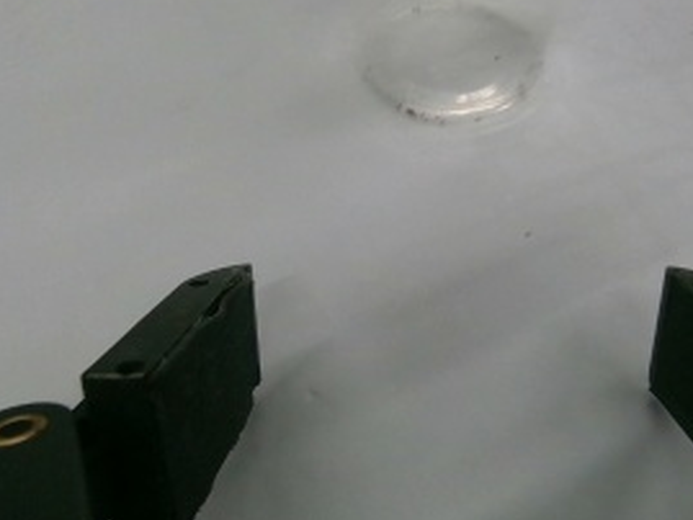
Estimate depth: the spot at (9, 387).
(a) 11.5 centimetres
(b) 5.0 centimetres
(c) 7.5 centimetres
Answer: (a)
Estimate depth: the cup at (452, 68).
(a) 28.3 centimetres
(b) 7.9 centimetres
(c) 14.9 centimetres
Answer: (c)
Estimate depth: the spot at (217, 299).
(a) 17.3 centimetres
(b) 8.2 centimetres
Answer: (b)
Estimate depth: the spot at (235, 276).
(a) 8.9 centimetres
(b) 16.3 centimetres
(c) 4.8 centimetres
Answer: (a)
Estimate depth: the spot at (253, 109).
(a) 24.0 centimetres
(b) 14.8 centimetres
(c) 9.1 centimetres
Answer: (b)
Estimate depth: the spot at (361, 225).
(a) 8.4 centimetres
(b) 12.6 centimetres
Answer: (b)
